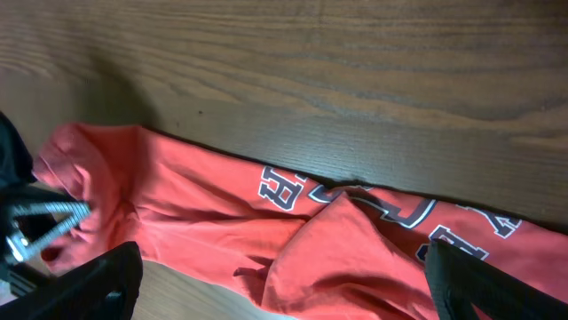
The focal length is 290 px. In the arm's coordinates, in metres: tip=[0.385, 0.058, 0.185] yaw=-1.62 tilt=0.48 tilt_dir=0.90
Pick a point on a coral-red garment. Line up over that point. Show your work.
Coral-red garment: at (312, 248)
Spot straight below the gripper: (363, 166)
Offset right in the image: about -0.038 m
Offset up in the image: about -0.077 m
Image right, in the arm's axes = (cos(yaw), sin(yaw)) = (cos(-1.62), sin(-1.62)) = (-0.049, -0.999)
Image up, in the arm's axes = (-sin(yaw), cos(yaw)) = (0.999, -0.049)
Move = offset right * image right + offset up * image up = -0.038 * (-0.049, -0.999) + (-0.077) * (0.999, -0.049) = (-0.075, 0.042) m
Goal = tip + move = (0.385, 0.058) + (-0.075, 0.042) = (0.310, 0.100) m
Distance to move = sqrt((-0.075)^2 + 0.042^2) = 0.086 m
Already lined up (within 0.02 m)? 0.086 >= 0.02, so no
